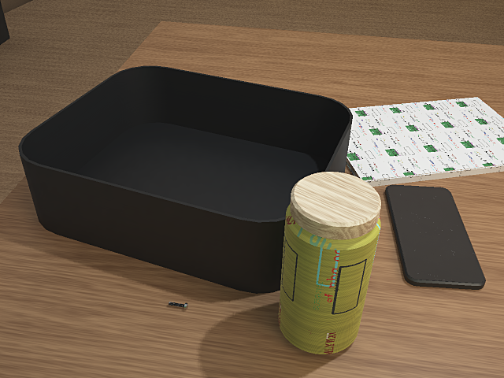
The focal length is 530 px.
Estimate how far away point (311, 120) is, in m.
0.63
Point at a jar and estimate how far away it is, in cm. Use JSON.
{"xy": [327, 260], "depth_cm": 35.4}
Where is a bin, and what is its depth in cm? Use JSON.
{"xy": [184, 161], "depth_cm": 63.6}
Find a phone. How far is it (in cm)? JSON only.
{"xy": [432, 239], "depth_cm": 52.2}
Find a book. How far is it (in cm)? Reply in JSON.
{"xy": [425, 141], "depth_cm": 67.1}
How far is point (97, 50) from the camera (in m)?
2.73
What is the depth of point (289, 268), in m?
0.38
